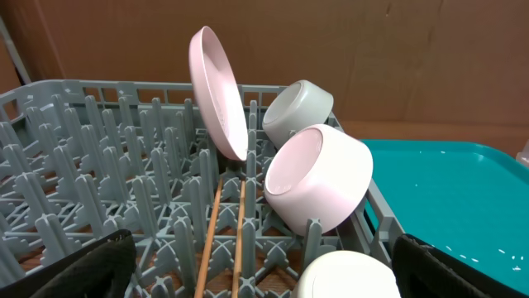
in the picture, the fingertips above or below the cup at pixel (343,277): above
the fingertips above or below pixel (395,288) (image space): above
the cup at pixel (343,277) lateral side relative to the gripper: right
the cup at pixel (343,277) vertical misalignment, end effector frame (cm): 7 down
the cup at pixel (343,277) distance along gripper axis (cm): 4
